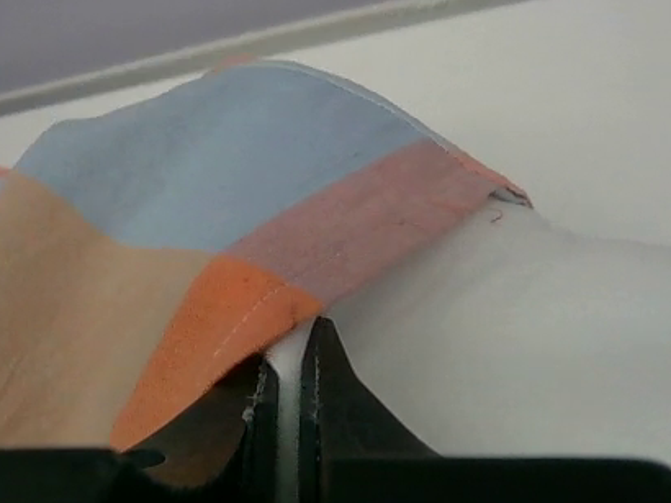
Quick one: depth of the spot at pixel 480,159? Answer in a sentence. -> That's 43.8 cm.
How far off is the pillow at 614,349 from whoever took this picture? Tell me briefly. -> Around 31.2 cm.
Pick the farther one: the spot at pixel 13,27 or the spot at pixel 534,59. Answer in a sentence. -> The spot at pixel 13,27 is farther.
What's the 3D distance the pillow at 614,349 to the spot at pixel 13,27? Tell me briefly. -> approx 59.0 cm
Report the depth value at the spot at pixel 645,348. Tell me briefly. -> Roughly 31.0 cm from the viewpoint.
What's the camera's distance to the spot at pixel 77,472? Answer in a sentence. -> Its depth is about 3.3 cm.
